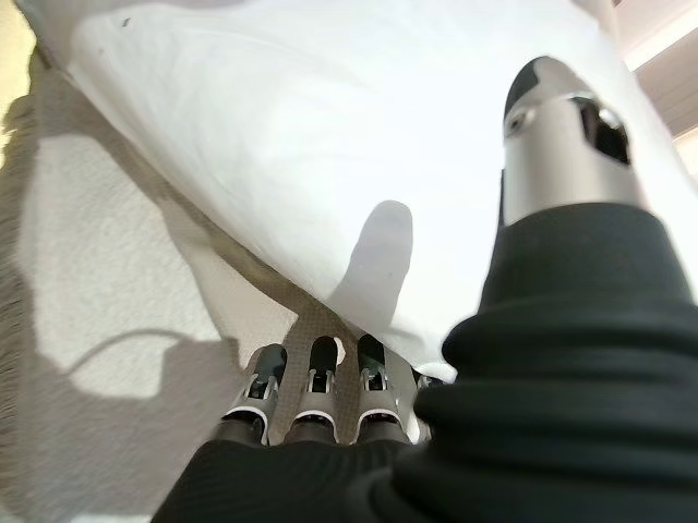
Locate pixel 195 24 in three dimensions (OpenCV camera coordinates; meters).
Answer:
(-0.088, -0.140, 0.194)

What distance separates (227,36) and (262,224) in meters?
0.117

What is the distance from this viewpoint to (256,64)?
18.9 cm

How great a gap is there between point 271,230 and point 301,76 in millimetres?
94

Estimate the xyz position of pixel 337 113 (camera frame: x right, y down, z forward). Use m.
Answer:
(-0.006, -0.087, 0.191)

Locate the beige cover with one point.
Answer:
(109, 282)

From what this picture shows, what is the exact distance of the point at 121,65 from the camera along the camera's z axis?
188 millimetres

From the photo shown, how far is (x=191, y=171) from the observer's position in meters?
0.179

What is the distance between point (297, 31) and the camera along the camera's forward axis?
0.209 m

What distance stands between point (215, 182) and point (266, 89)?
0.194 feet

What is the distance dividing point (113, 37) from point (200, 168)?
97 millimetres

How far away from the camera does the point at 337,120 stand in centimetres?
19.0

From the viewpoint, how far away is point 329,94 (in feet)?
0.636

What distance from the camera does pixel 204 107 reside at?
180 millimetres

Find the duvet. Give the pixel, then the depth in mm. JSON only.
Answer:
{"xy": [327, 165], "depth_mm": 178}

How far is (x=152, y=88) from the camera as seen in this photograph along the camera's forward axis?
185mm
